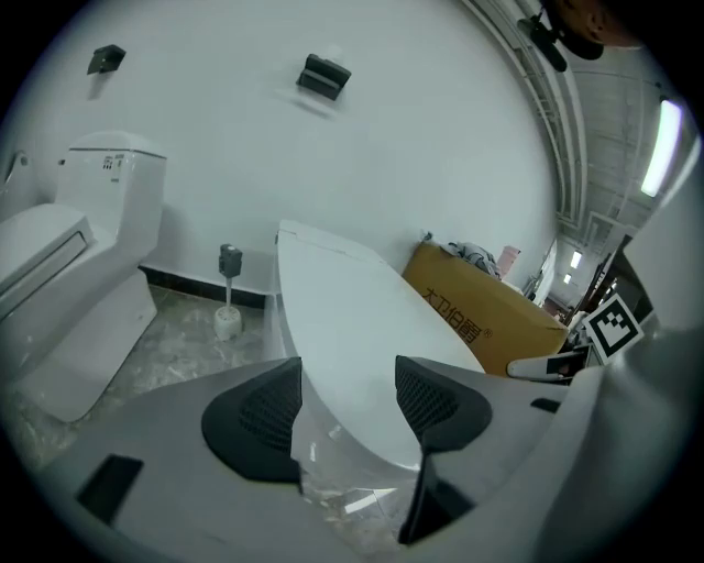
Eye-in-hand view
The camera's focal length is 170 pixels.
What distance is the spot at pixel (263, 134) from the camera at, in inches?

Estimated at 18.1 in.

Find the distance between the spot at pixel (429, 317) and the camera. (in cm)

The depth is 29.7 cm.

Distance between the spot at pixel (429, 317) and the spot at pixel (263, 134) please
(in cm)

Best guess: 79.6 cm.

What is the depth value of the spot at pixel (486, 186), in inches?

About 34.7 in.

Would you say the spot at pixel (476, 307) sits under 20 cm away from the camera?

no

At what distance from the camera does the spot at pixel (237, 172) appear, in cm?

About 49.7 cm from the camera.

